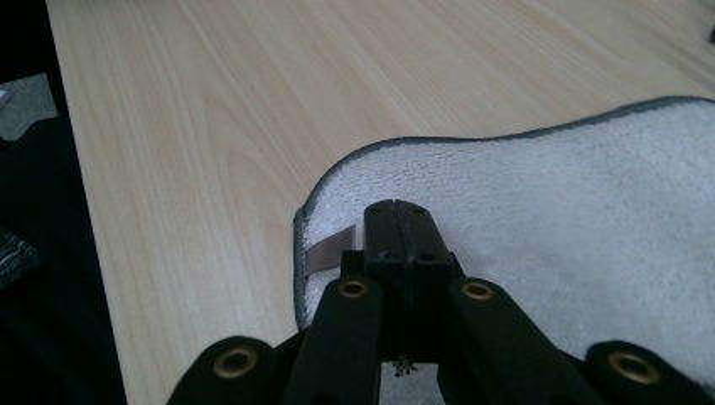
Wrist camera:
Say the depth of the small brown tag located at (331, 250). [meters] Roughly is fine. 0.13
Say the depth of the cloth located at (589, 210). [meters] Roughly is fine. 0.13
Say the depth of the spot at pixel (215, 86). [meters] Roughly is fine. 0.19
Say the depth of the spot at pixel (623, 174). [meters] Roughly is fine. 0.13
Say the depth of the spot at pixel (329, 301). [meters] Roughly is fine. 0.07
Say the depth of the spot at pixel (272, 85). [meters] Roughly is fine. 0.18
